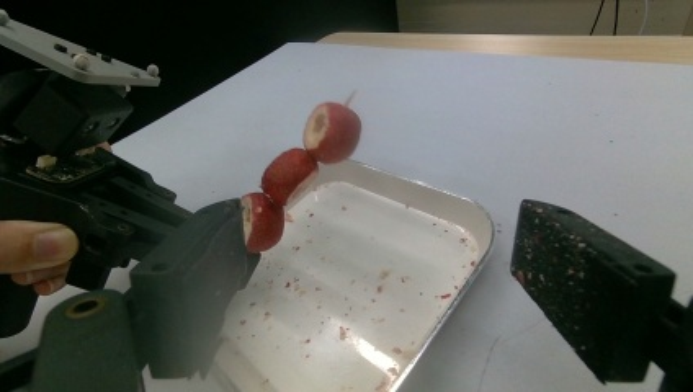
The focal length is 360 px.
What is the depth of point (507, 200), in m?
0.22
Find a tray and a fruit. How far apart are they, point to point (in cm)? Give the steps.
Tray: at (340, 309), depth ~ 18.7 cm
Fruit: at (290, 173), depth ~ 17.2 cm
Difference in the image plane ~ 7.5 cm
Depth difference = 18.7 - 17.2 = 1.5 cm
Straight-line distance = sqrt(difference in the image plane**2 + depth difference**2) = sqrt(7.5**2 + 1.5**2) = 7.6 cm
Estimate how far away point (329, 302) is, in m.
0.19
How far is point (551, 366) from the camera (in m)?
0.14
